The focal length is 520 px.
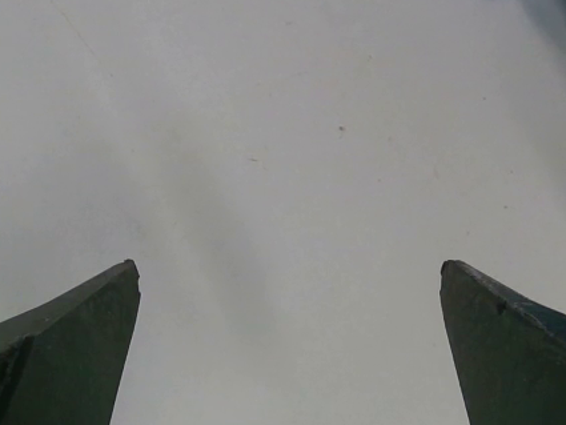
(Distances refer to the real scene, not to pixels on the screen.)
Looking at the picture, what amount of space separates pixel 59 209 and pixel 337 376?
21.2 cm

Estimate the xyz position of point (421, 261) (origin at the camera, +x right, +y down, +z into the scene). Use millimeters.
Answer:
(102, 36, 379)

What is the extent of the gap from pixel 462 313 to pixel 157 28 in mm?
304

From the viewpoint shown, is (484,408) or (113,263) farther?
(113,263)

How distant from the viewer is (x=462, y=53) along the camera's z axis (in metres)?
0.412

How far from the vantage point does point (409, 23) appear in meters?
0.405

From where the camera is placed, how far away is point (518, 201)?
0.405 metres

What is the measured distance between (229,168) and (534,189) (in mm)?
244

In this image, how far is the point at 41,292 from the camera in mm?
318

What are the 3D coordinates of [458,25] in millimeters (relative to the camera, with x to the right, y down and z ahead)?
(142, -151, 415)

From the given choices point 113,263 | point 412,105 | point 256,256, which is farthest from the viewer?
point 412,105

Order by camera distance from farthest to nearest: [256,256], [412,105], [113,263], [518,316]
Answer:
1. [412,105]
2. [256,256]
3. [113,263]
4. [518,316]

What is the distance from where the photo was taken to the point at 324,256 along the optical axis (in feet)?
1.188

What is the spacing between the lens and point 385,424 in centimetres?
35.6

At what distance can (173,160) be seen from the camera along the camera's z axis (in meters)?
0.348

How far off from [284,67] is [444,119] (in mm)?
130

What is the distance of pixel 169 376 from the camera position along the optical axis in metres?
0.328

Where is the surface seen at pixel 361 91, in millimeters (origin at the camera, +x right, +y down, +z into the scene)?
(59, -90, 387)

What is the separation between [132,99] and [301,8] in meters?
0.142

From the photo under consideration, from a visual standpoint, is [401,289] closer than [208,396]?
No

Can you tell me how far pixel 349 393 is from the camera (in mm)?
353

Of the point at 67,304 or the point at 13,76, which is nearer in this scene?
the point at 67,304

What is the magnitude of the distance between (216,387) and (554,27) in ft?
1.314
